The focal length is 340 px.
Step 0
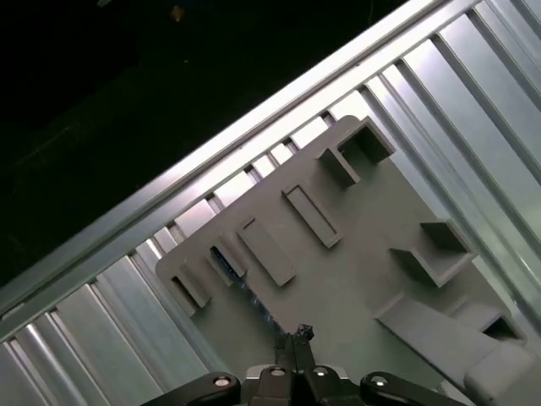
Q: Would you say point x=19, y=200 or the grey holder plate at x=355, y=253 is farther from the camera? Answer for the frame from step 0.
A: It's point x=19, y=200.
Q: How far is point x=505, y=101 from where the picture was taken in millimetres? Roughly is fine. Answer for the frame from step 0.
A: Maybe 286 millimetres.
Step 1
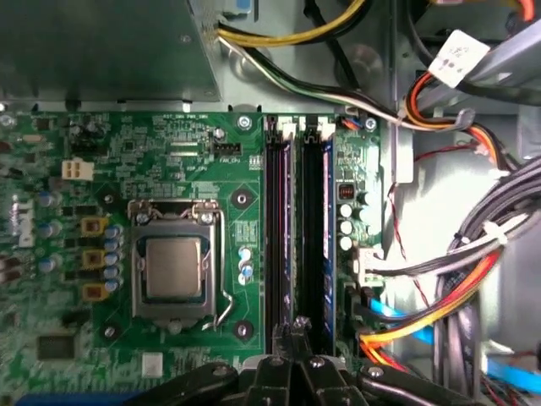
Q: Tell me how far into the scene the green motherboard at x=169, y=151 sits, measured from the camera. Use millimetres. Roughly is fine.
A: Approximately 190 millimetres.
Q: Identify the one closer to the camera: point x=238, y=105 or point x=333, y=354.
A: It's point x=333, y=354.
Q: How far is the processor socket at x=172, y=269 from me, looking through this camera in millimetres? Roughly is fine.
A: It's 185 millimetres away.
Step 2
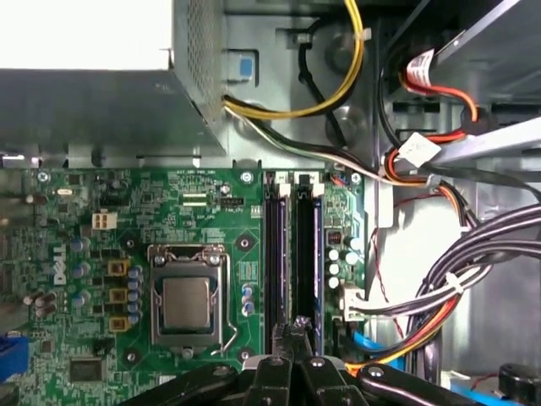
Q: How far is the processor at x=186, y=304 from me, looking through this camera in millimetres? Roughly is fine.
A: 215 millimetres from the camera.
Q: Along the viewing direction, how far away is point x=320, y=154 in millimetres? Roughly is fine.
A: About 220 millimetres.
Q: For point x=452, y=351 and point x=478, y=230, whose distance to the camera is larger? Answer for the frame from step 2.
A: The more distant is point x=452, y=351.
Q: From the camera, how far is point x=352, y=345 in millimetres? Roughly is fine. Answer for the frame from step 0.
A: The depth is 267 millimetres.
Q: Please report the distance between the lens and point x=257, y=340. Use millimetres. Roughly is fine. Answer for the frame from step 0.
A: About 266 millimetres.
